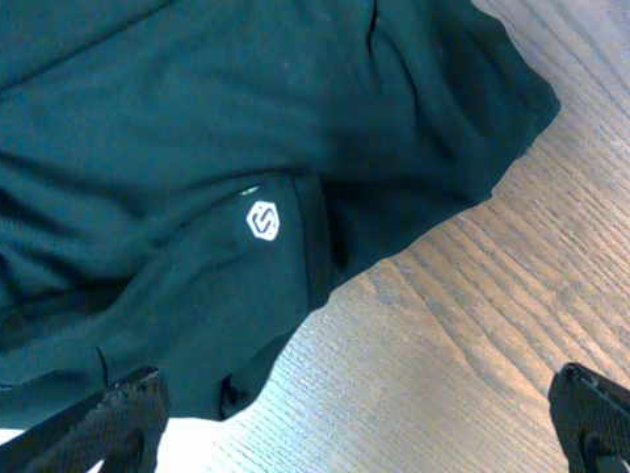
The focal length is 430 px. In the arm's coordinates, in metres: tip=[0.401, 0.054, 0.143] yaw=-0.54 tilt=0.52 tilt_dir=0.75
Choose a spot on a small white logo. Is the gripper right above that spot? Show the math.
Small white logo: at (263, 217)
Spot straight below the gripper: (321, 310)
Offset right in the picture ≈ -0.029 m
Offset up in the picture ≈ 0.047 m
Picture right, in the arm's axes = (cos(yaw), sin(yaw)) = (cos(-0.54), sin(-0.54)) = (0.858, -0.514)
Picture up, in the arm's axes = (-sin(yaw), cos(yaw)) = (0.514, 0.858)
Move = offset right × picture right + offset up × picture up = -0.029 × (0.858, -0.514) + 0.047 × (0.514, 0.858) = (-0.001, 0.055) m
Goal = tip + move = (0.401, 0.054) + (-0.001, 0.055) = (0.400, 0.109) m
Length of the move = √((-0.001)² + 0.055²) = 0.055 m
Lined up (within 0.02 m)? 0.055 ≥ 0.02, so no
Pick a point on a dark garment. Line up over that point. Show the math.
Dark garment: at (155, 124)
Spot straight below the gripper: (321, 310)
Offset right in the picture ≈ -0.091 m
Offset up in the picture ≈ 0.099 m
Picture right, in the arm's axes = (cos(yaw), sin(yaw)) = (cos(-0.54), sin(-0.54)) = (0.858, -0.514)
Picture up, in the arm's axes = (-sin(yaw), cos(yaw)) = (0.514, 0.858)
Move = offset right × picture right + offset up × picture up = -0.091 × (0.858, -0.514) + 0.099 × (0.514, 0.858) = (-0.027, 0.132) m
Goal = tip + move = (0.401, 0.054) + (-0.027, 0.132) = (0.374, 0.186) m
Length of the move = √((-0.027)² + 0.132²) = 0.135 m
Already lined up (within 0.02 m)? 0.135 ≥ 0.02, so no
